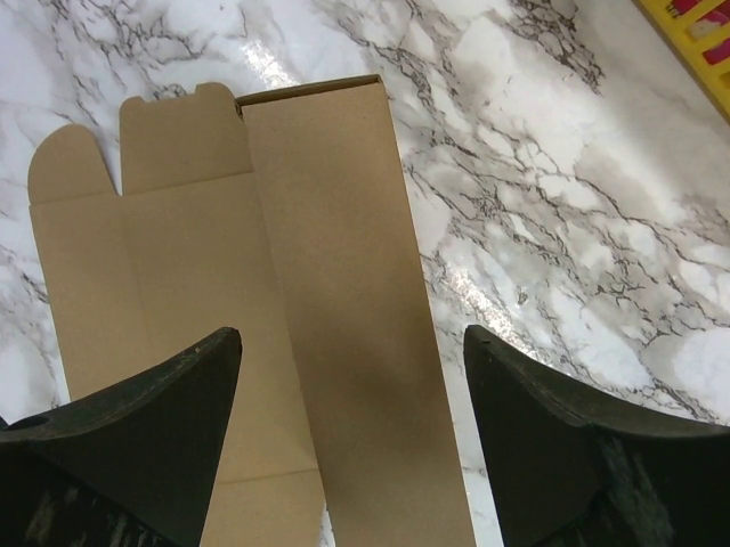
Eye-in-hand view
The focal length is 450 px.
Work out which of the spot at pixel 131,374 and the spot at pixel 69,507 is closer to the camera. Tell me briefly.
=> The spot at pixel 69,507 is nearer.
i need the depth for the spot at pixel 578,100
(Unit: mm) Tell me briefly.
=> Depth: 239 mm.
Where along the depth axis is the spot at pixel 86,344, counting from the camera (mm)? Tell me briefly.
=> About 253 mm from the camera.
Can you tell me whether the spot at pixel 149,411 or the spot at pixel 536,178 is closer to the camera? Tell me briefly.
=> The nearer one is the spot at pixel 149,411.
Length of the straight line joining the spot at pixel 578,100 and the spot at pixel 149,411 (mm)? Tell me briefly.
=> The distance is about 250 mm.
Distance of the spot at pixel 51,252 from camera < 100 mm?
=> nope
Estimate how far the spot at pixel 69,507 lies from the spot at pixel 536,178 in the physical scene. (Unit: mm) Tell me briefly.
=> Approximately 240 mm.
